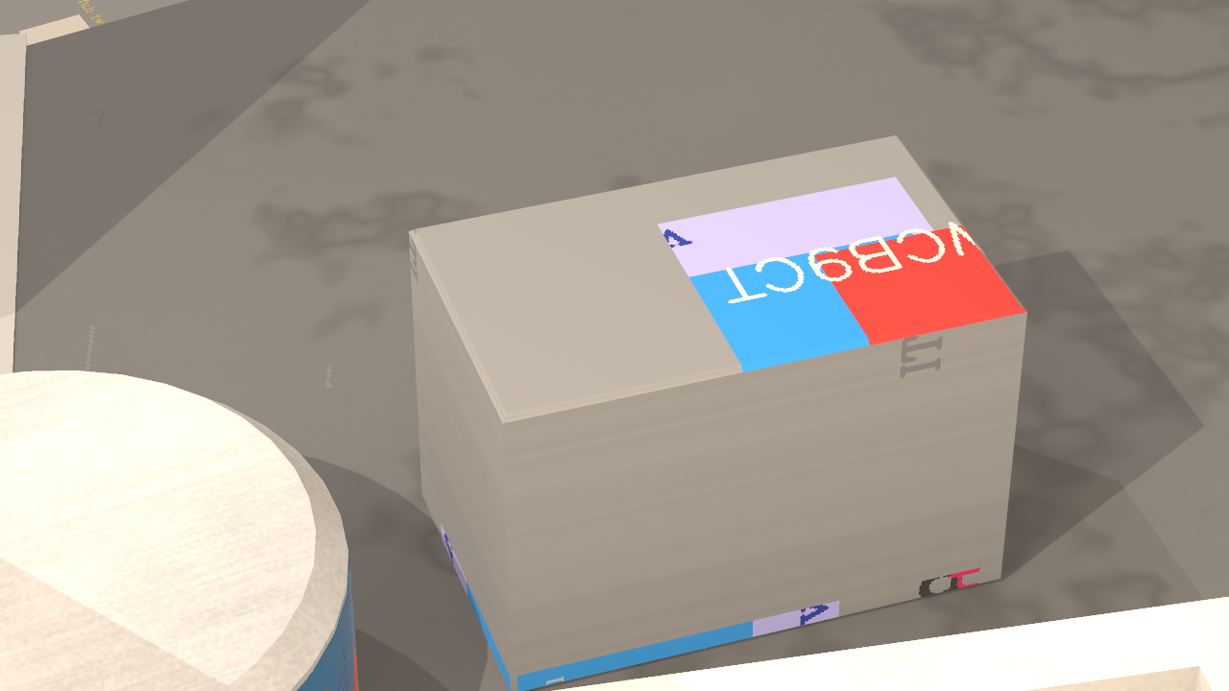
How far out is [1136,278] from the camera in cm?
51.4

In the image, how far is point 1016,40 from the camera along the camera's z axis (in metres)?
0.571

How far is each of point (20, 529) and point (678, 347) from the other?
9.0 cm

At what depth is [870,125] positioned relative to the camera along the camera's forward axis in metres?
0.549

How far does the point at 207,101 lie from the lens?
1.823 feet

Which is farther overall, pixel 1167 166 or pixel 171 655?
pixel 1167 166

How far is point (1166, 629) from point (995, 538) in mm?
112

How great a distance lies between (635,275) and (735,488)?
32mm

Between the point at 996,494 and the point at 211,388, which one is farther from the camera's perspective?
the point at 211,388

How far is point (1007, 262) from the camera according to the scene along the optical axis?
0.517 metres

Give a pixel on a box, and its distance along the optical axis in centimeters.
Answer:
[712, 407], 41.7 centimeters

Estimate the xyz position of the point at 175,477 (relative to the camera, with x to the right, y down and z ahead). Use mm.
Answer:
(-59, 18, 419)

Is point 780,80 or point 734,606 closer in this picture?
point 734,606

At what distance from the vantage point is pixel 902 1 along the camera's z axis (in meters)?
0.582

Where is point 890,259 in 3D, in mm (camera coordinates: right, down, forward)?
(38, -12, 433)

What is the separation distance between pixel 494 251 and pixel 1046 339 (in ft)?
0.356

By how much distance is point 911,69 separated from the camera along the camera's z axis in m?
0.563

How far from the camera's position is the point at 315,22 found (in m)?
0.576
